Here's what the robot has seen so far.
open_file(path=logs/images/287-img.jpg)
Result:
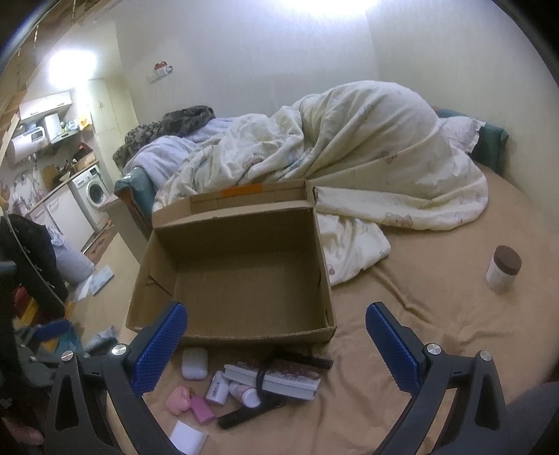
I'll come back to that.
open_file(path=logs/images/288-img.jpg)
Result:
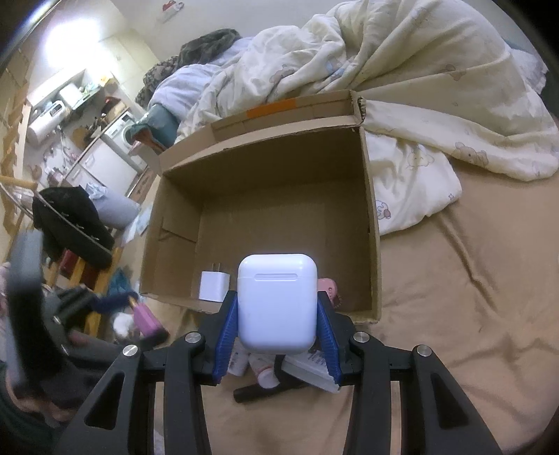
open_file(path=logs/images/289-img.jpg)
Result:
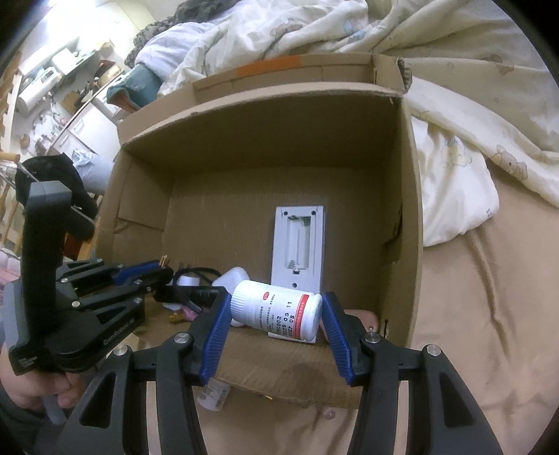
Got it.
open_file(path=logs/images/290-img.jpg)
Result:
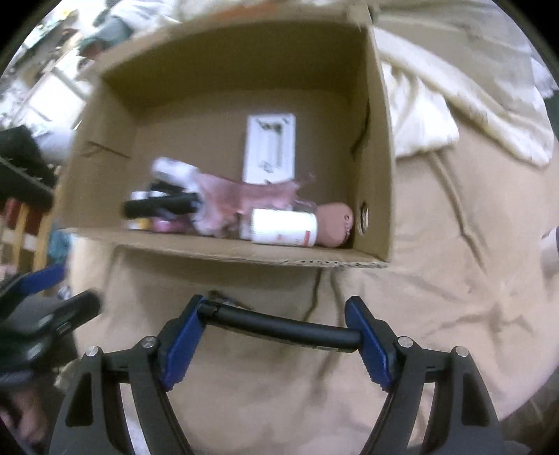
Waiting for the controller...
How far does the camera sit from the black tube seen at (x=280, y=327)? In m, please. Roughly 0.096 m.
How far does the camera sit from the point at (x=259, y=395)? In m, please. I'd say 0.160 m.
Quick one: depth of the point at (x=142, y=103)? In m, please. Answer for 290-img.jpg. 0.209 m or so.
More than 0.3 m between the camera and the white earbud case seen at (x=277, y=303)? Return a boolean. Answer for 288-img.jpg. false
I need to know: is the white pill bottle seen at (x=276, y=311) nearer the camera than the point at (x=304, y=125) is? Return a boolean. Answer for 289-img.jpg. true
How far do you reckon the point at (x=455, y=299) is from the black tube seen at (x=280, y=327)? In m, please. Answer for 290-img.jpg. Roughly 0.183 m in a straight line.
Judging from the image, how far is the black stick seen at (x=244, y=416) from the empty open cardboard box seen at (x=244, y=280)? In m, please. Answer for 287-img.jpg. Approximately 0.229 m.
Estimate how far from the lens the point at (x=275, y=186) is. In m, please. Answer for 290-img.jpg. Maybe 0.181 m.
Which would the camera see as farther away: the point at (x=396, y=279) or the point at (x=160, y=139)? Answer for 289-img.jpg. The point at (x=160, y=139), by depth.
